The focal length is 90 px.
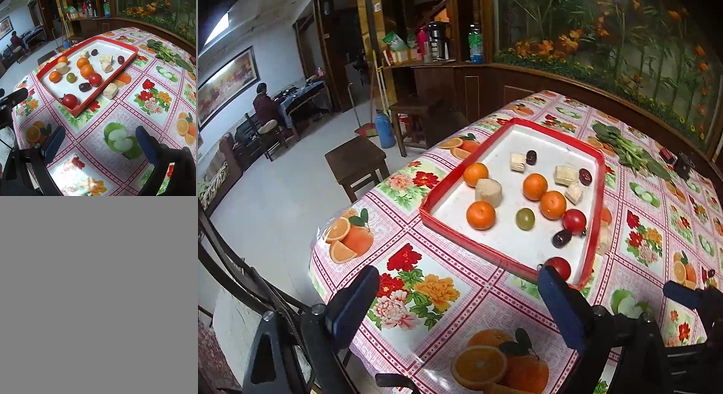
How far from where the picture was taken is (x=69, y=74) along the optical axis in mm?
225

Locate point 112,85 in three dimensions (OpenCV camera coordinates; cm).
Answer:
(3.1, -2.6, 19.3)

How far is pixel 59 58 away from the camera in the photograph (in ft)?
0.871

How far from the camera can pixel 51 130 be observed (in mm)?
170

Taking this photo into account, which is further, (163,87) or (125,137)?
(163,87)

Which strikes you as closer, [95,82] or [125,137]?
[125,137]

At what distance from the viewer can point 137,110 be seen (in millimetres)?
180

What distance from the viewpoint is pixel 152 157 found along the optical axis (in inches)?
2.38

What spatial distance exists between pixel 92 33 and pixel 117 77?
1467mm

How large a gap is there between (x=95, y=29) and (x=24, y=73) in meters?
1.976

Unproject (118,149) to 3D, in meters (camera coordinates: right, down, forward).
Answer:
(0.036, 0.090, 0.143)

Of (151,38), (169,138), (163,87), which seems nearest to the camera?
(169,138)

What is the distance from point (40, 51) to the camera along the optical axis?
90.97 inches

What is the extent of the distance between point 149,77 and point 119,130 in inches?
6.78

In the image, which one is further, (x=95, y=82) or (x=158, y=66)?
(x=158, y=66)

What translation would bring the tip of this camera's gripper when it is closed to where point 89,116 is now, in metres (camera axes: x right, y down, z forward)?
(-0.019, -0.002, 0.055)

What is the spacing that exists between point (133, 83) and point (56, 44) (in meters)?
3.086

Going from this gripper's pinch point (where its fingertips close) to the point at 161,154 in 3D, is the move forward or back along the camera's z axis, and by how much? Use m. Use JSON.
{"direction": "back", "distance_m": 0.074}

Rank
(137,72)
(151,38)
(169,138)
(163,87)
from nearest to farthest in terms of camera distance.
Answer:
(169,138)
(163,87)
(137,72)
(151,38)

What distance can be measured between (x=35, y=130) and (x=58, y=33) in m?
4.121

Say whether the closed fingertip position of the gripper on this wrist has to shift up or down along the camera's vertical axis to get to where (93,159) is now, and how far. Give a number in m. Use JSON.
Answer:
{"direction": "down", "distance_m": 0.067}

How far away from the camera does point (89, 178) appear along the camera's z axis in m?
0.113

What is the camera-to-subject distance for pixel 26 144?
0.144 m

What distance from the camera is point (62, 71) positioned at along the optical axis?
24.8cm

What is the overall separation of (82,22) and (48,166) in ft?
5.915

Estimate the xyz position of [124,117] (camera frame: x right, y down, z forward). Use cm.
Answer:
(5.2, 3.8, 17.6)

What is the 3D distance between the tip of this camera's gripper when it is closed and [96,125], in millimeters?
46
